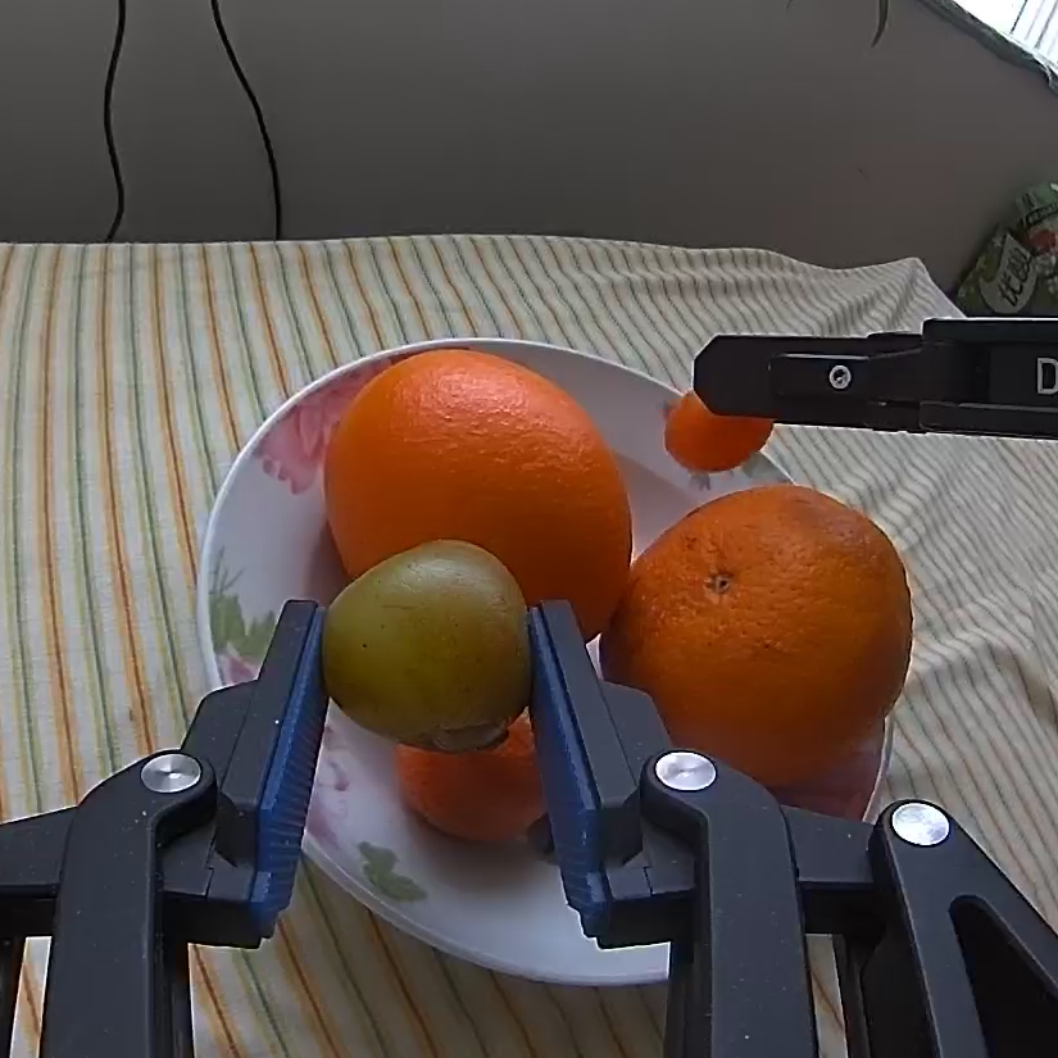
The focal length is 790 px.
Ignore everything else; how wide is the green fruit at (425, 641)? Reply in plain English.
Looks like 30 mm.
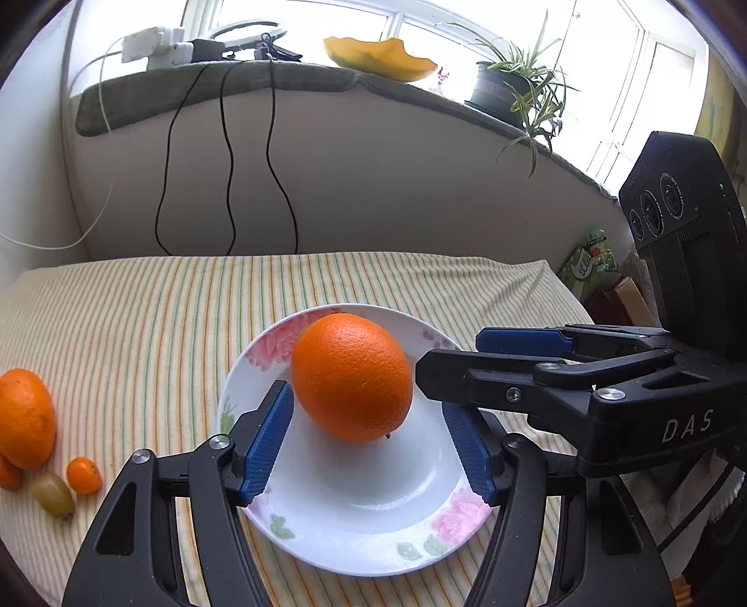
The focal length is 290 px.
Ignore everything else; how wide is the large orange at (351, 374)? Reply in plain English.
Looks like 61 mm.
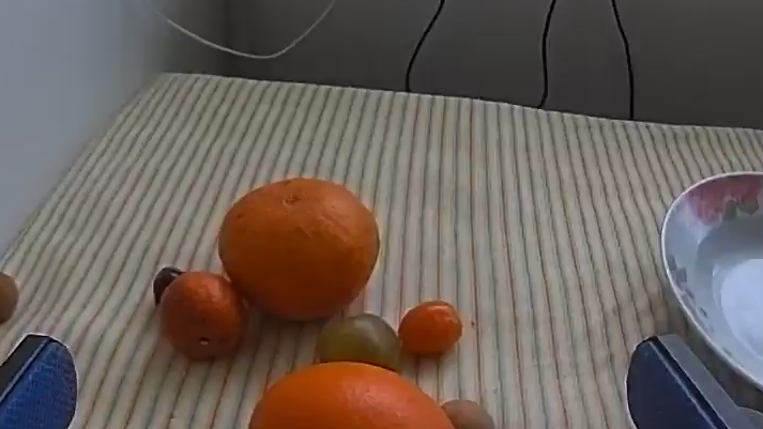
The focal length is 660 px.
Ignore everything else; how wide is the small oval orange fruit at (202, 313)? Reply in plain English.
Looks like 37 mm.
